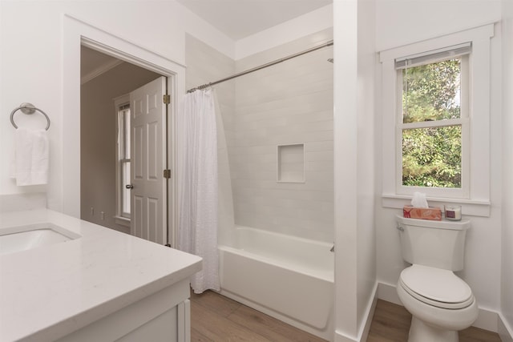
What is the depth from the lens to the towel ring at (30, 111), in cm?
141.7
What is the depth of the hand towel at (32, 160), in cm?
135.4
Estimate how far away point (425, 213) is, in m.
1.83
